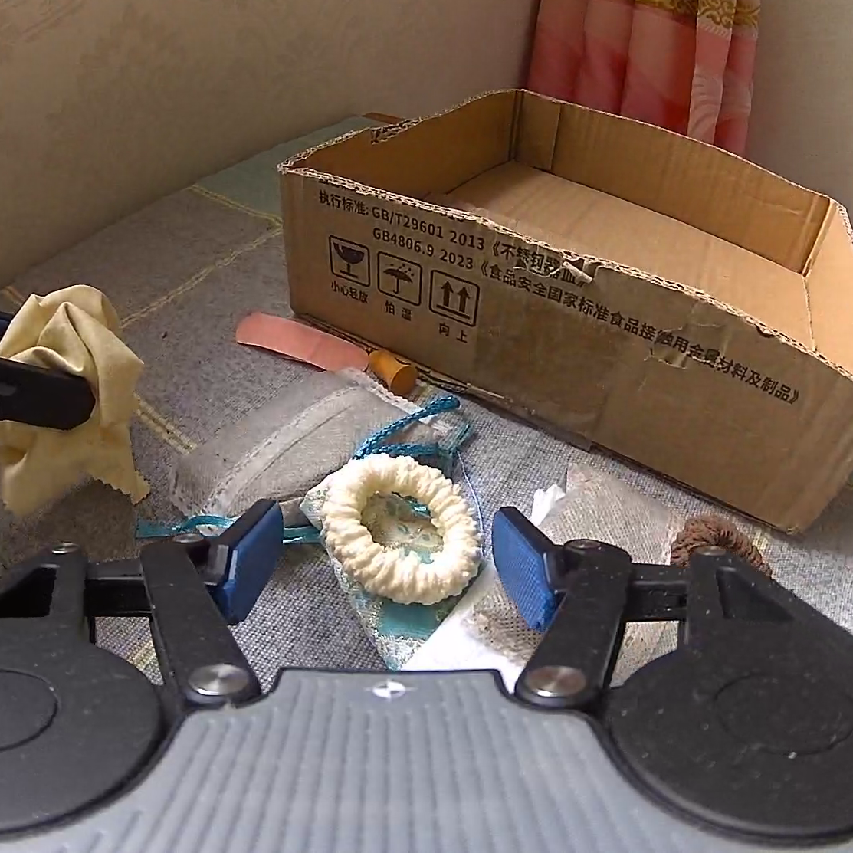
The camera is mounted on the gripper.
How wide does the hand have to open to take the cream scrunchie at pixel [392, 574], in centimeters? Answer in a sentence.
From the image, the width of the cream scrunchie at pixel [392, 574] is estimated at 4.2 centimeters.
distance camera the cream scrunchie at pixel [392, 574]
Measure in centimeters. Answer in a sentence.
The cream scrunchie at pixel [392, 574] is at a depth of 14.3 centimeters.
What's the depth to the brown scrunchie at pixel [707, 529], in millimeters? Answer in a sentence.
The brown scrunchie at pixel [707, 529] appears at a camera distance of 156 millimeters.
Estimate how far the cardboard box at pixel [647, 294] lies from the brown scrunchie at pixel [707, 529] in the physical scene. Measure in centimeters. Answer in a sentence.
Measured point to point, the brown scrunchie at pixel [707, 529] and the cardboard box at pixel [647, 294] are 7.7 centimeters apart.
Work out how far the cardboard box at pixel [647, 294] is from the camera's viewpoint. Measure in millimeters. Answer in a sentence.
The cardboard box at pixel [647, 294] is at a depth of 165 millimeters.
